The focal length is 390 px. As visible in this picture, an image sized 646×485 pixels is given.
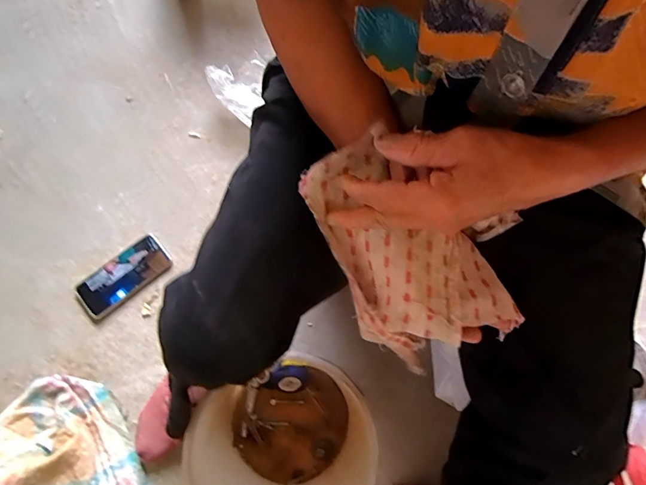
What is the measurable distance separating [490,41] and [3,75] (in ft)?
3.279

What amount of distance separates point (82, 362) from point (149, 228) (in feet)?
0.840

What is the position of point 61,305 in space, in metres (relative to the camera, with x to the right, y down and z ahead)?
(-0.465, 0.111, 0.694)

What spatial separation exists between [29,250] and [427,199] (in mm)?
770

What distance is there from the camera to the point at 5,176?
0.748 meters

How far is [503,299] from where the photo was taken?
13.24 inches

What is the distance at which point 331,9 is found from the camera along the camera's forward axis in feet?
0.913

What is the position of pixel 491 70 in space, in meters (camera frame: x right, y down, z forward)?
(0.100, -0.102, 0.231)

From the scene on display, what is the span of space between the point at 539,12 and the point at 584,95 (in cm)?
6.5

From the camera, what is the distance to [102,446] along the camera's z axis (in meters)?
0.640

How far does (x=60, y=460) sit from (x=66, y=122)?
615 mm

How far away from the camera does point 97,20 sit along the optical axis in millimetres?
848

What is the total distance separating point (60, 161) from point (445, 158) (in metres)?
0.786

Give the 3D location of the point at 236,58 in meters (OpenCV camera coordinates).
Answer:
(-0.176, -0.374, 0.794)

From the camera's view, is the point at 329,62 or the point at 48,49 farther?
the point at 48,49

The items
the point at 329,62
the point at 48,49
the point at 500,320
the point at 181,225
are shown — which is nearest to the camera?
the point at 329,62

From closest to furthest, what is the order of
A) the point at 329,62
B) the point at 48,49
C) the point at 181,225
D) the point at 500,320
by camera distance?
the point at 329,62, the point at 500,320, the point at 181,225, the point at 48,49

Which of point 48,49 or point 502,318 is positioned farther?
point 48,49

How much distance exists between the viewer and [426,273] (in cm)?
31.9

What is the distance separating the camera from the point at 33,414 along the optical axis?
0.645 metres

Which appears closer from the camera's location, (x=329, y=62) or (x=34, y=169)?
(x=329, y=62)

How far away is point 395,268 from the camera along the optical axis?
0.316 m

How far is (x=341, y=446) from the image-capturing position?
0.636 metres
